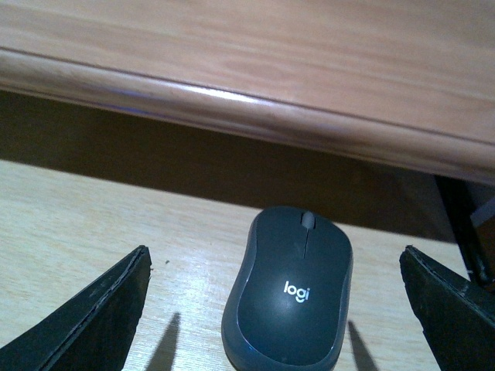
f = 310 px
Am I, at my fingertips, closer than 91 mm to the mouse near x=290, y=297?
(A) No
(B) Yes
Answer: (B) Yes
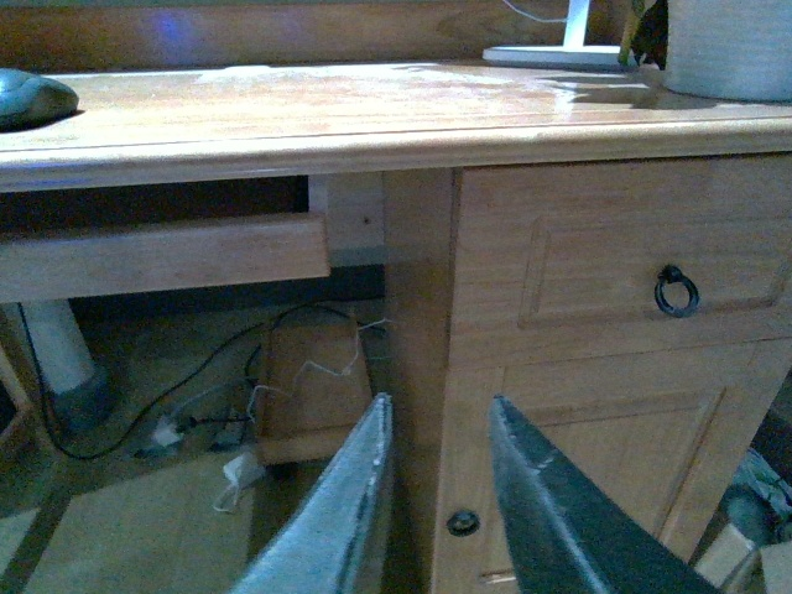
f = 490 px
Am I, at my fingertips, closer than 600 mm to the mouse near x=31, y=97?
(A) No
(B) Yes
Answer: (B) Yes
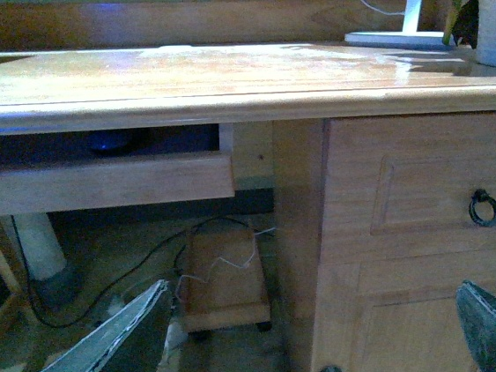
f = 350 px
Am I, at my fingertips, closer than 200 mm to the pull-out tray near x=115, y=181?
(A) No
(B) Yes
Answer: (A) No
